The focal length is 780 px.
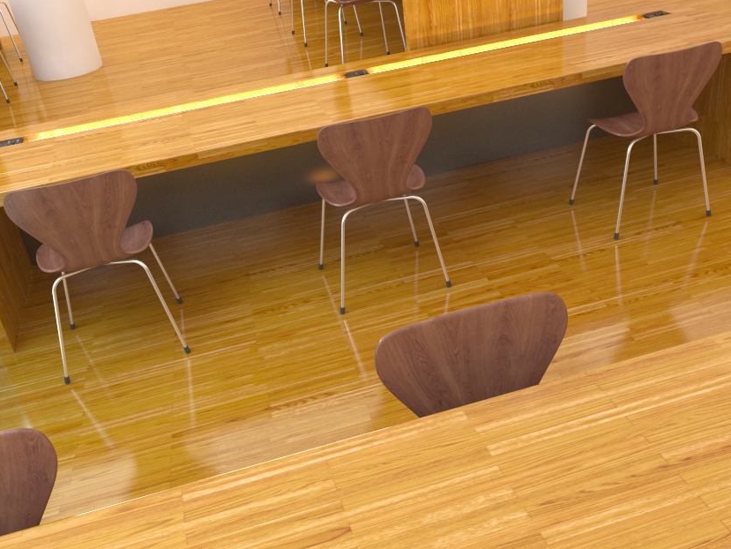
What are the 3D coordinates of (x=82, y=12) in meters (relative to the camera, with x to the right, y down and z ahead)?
(-1.74, -1.61, 4.83)

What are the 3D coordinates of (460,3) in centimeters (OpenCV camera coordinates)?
(43, -121, 352)

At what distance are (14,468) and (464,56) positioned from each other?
8.48 feet

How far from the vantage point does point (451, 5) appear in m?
3.51

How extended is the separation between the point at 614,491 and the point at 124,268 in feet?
8.56

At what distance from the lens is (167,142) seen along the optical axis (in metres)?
2.83

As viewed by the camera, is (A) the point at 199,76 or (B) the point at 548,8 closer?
(B) the point at 548,8

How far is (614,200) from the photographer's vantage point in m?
3.34

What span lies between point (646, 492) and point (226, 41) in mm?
4688

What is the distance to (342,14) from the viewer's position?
5520 millimetres

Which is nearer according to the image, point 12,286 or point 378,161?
point 378,161

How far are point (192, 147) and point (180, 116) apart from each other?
1.34ft

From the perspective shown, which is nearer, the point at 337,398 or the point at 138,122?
the point at 337,398

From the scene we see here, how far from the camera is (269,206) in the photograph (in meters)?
3.65

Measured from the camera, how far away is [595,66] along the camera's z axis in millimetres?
2994

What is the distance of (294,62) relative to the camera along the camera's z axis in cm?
453

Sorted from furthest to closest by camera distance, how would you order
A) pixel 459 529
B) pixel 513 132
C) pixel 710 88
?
pixel 513 132 → pixel 710 88 → pixel 459 529

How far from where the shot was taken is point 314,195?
12.1ft

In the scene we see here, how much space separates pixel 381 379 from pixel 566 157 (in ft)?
8.66

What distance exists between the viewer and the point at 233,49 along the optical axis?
4.99 m

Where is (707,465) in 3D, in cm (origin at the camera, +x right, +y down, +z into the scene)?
(52, 29, 119)

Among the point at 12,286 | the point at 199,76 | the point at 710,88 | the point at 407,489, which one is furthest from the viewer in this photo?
the point at 199,76

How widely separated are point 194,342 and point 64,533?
1.56 meters
